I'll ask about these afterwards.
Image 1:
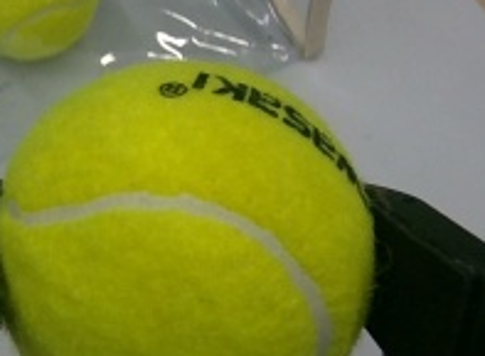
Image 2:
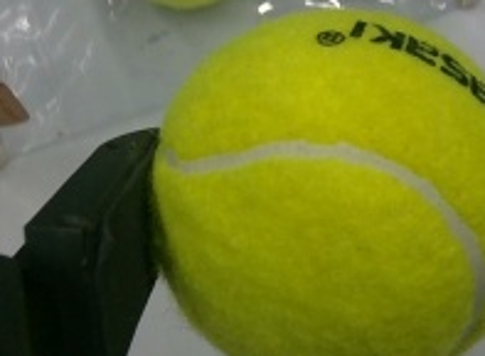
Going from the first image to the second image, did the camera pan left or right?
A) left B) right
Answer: A
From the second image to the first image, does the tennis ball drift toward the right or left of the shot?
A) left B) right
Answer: A
